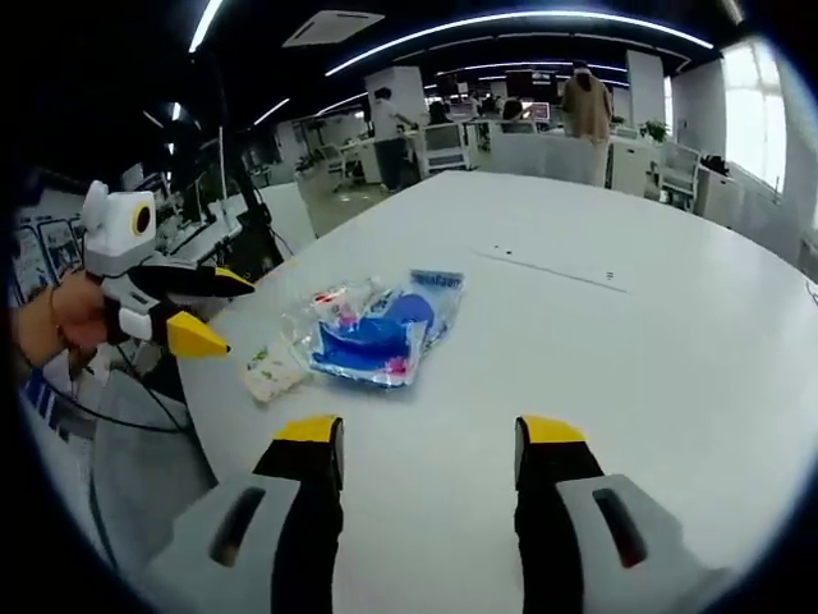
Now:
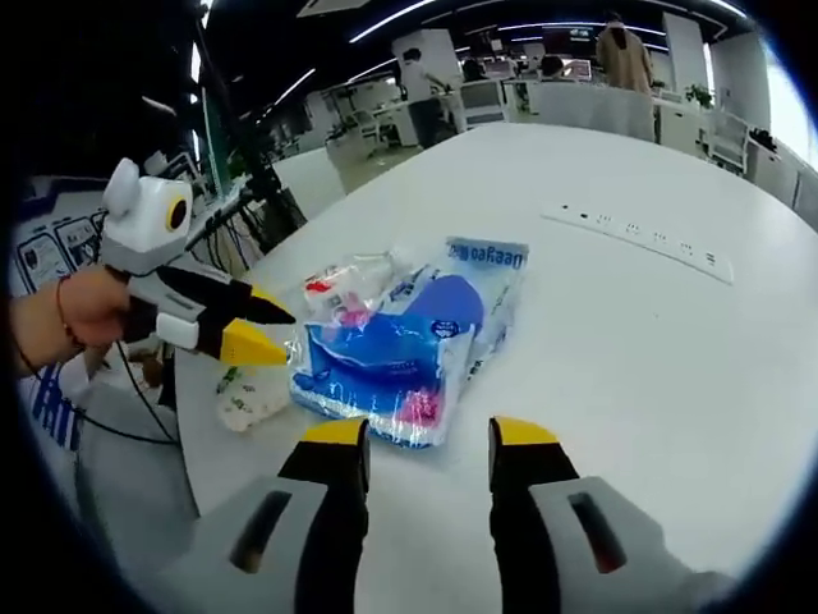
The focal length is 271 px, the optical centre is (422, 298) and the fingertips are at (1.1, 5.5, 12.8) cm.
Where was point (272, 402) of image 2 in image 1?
[293, 374]
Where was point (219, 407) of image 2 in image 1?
[248, 380]
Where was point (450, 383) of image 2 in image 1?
[414, 349]
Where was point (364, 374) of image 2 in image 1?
[360, 349]
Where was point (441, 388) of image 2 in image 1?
[409, 352]
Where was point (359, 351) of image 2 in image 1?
[357, 335]
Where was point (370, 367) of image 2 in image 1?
[364, 344]
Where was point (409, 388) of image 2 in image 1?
[388, 356]
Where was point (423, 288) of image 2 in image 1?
[393, 303]
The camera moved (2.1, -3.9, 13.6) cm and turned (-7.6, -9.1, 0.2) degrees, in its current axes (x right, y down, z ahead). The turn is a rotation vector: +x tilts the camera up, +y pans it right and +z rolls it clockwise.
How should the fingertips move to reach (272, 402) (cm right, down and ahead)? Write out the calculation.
Match in image 1: (293, 374)
Lens distortion: too large to triangulate
Depth by eye ≈ 19.9 cm
Right of the camera ≈ -13.2 cm
Down from the camera ≈ 9.1 cm
Offset = (right, down, depth) - fingertips = (-13.2, 9.1, 19.9) - (1.1, 5.5, 12.8) = (-14.3, 3.6, 7.1) cm
Between the fingers? no
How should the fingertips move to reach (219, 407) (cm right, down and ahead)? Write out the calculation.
Match in image 1: (248, 380)
Lens distortion: too large to triangulate
Depth by eye ≈ 18.4 cm
Right of the camera ≈ -19.1 cm
Down from the camera ≈ 10.2 cm
Offset = (right, down, depth) - fingertips = (-19.1, 10.2, 18.4) - (1.1, 5.5, 12.8) = (-20.2, 4.7, 5.6) cm
Between the fingers? no
